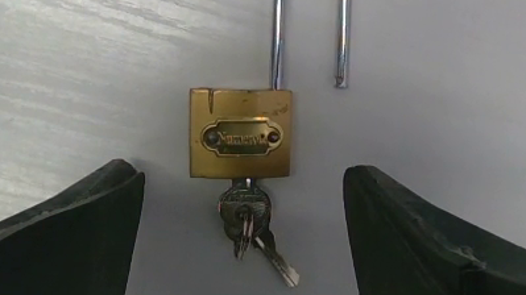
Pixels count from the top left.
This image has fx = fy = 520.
Distance of the small key at pixel column 266, row 242 from the gripper fingertips?
A: 1.4 centimetres B: 2.7 centimetres C: 0.7 centimetres
-> B: 2.7 centimetres
What's the camera's distance to the brass padlock at pixel column 240, row 128?
A: 21.7 centimetres B: 31.0 centimetres C: 15.2 centimetres
-> C: 15.2 centimetres
